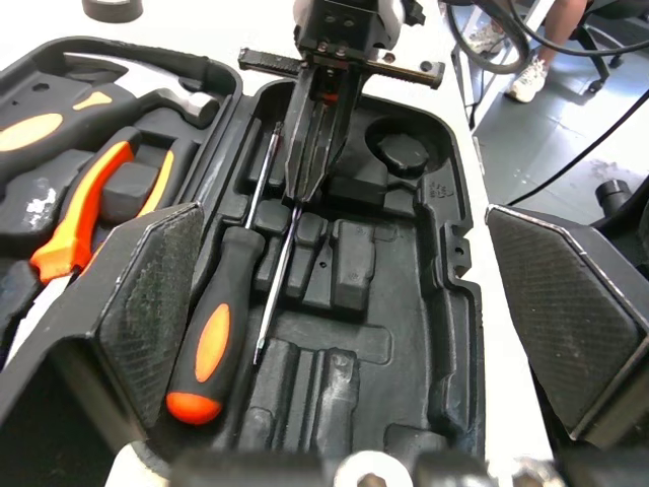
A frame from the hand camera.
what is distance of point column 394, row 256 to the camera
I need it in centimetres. It's 23.6 cm away.
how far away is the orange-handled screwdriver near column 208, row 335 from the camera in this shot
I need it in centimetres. It's roughly 16.9 cm from the lens.
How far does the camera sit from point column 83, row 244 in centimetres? Roughly 19.0 cm from the viewpoint.
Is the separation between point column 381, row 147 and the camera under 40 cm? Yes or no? Yes.
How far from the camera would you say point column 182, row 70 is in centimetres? I'd say 27.9 cm.
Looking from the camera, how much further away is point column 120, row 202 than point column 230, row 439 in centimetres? That's about 4.9 cm.
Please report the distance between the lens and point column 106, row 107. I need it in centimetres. Looks like 23.7 cm.
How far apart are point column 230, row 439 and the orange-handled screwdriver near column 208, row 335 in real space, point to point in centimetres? roughly 4.3 cm
